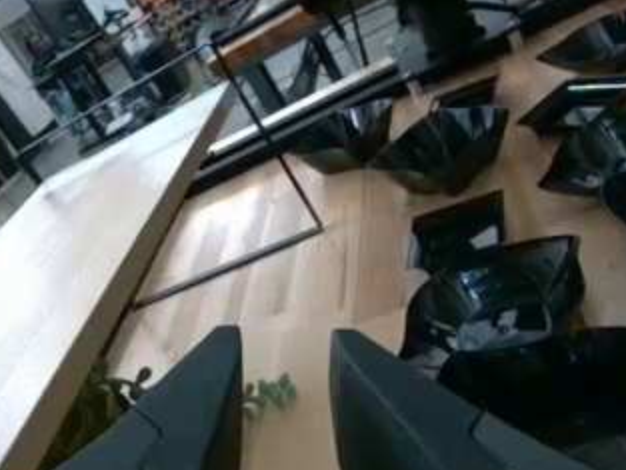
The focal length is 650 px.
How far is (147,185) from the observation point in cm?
37.8

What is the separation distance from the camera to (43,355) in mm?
236

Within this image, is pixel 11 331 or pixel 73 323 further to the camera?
pixel 11 331

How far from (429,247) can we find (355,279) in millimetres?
62

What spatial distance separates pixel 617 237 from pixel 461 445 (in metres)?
0.353

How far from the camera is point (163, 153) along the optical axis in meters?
0.427

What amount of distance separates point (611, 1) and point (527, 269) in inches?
19.90

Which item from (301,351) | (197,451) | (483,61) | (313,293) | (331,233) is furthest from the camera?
(483,61)

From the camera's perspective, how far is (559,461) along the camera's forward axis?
6.6cm

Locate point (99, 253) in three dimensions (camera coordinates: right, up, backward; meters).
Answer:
(-0.107, -0.009, -0.313)

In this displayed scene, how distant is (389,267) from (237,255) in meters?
0.208

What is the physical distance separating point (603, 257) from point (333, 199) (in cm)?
30.9

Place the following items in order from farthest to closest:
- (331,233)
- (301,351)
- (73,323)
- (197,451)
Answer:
(331,233)
(301,351)
(73,323)
(197,451)

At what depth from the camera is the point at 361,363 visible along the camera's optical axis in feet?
0.304

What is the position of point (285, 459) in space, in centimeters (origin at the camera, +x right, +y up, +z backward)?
(-1.6, -12.1, -34.6)

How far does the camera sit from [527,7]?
775 mm

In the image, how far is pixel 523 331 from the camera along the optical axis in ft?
1.090

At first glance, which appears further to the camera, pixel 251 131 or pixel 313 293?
pixel 251 131

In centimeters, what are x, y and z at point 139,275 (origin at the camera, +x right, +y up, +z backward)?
(-8.1, -1.8, -29.2)

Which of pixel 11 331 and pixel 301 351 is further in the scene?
pixel 301 351

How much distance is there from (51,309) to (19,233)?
0.192 meters

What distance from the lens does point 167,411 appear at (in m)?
0.072

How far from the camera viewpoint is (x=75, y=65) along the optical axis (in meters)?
4.152
